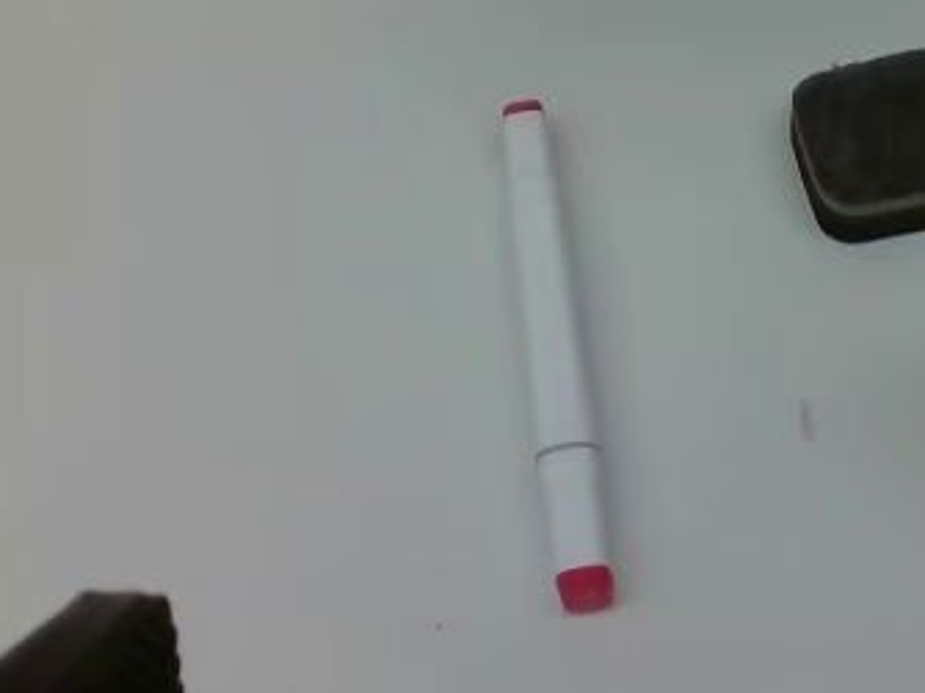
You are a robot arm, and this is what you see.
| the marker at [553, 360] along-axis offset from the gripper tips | 26.5cm |
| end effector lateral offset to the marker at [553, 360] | 2.9cm left |
